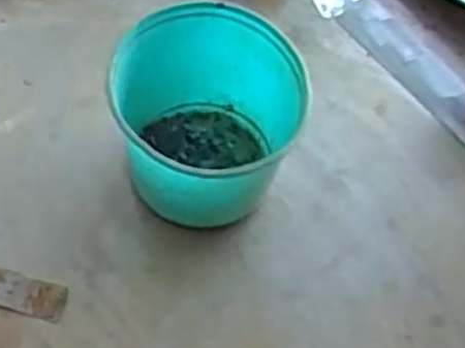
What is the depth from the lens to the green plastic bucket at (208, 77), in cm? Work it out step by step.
Edge pixels: (208, 0), (208, 228)
Actual span parallel to the image plane ≈ 15.7 cm
Span in the image = 228 − 0 = 228 px
Focal length ≈ 800 px
Depth = focal length × actual span ÷ span in the image = 800 × 15.7 ÷ 228 = 55.1 cm
